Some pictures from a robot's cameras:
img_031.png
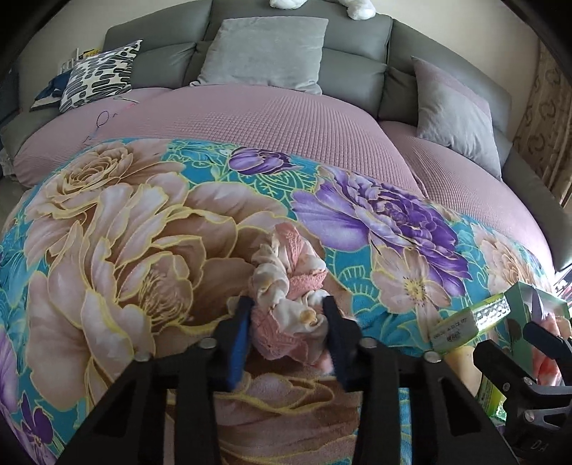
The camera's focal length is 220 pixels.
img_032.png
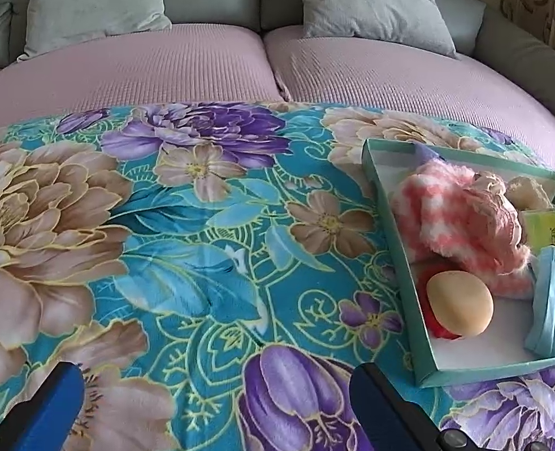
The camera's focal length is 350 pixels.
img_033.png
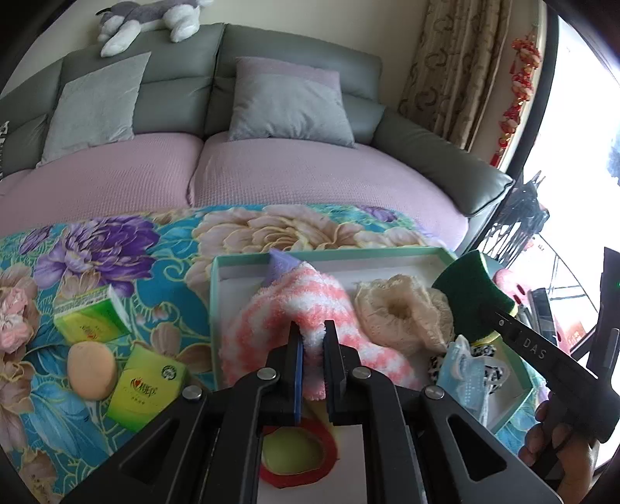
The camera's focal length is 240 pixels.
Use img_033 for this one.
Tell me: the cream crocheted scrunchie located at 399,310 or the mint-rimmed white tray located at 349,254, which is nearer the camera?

The cream crocheted scrunchie.

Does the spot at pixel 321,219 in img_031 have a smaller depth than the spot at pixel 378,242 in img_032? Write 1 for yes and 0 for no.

1

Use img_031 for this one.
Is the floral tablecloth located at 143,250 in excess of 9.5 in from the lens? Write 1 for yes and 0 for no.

0

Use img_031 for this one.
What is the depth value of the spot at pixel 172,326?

Roughly 4.4 in.

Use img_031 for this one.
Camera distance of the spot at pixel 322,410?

Roughly 3.7 in.

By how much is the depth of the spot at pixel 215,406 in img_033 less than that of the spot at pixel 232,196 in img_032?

9.1 in.

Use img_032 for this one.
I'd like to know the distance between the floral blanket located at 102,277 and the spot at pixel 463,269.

Roughly 10.3 in.

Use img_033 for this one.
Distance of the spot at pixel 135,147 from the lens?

Roughly 17.5 in.

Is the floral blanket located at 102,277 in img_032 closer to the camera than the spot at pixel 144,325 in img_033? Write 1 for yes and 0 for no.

0

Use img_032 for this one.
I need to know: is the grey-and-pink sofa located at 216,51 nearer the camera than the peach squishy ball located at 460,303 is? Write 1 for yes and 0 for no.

0

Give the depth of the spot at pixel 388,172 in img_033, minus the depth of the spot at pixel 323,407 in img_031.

20.2 in.

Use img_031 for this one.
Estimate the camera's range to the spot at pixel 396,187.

Roughly 10.2 in.

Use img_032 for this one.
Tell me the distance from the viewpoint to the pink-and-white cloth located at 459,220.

Roughly 9.0 in.

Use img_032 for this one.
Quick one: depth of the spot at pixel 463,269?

Roughly 9.1 in.

